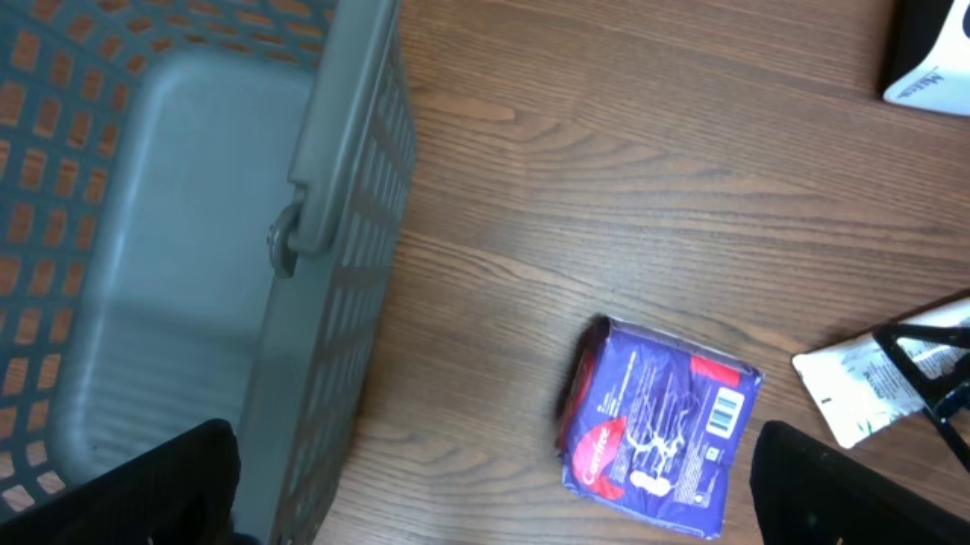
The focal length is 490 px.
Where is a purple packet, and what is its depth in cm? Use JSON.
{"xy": [660, 427], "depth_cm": 34.5}
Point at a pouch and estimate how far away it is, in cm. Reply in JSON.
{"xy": [857, 386], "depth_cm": 38.9}
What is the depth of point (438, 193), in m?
0.416
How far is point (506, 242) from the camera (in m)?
0.413
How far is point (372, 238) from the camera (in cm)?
29.0
